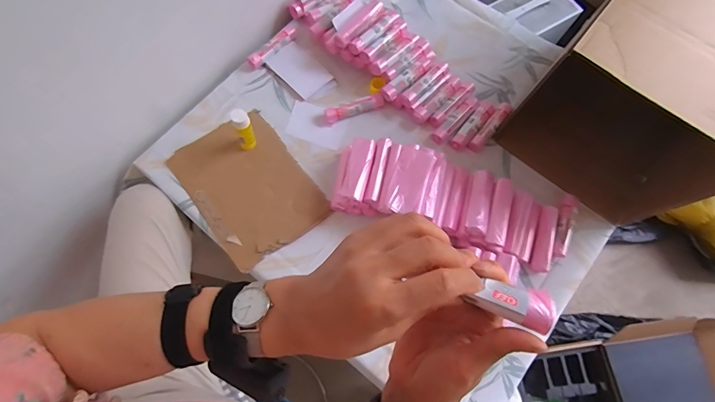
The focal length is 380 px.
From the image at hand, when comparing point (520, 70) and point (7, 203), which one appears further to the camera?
point (520, 70)

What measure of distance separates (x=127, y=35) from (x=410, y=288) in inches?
21.97

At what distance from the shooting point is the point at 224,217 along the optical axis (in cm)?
67.6

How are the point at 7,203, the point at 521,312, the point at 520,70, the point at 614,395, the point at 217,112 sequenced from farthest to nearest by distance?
the point at 614,395
the point at 520,70
the point at 217,112
the point at 7,203
the point at 521,312

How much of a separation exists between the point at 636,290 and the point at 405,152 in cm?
92.5

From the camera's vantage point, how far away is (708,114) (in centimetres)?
52.0

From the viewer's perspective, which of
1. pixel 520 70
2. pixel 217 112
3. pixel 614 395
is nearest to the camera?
pixel 217 112

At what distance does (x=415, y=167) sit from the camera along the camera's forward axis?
0.648m

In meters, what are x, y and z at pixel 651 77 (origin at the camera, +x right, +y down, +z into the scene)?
(0.404, -0.170, 0.545)

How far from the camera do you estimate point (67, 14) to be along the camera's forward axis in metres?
0.428

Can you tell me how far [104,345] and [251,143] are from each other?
45.8 centimetres

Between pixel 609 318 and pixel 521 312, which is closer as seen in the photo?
pixel 521 312

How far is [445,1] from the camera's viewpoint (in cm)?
87.6

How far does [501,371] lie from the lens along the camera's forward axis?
2.114ft

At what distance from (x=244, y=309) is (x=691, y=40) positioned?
2.278 ft

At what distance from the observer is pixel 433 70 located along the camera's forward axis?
2.551ft

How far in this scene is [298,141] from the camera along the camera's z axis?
740 millimetres

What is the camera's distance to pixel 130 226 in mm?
625

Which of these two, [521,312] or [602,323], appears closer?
[521,312]

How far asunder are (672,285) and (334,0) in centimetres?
130.6

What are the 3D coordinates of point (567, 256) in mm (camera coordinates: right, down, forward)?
(388, 104, 724)

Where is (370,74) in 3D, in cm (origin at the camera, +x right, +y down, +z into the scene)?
(2.5, -25.9, 78.3)

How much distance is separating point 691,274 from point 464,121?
102.1 centimetres
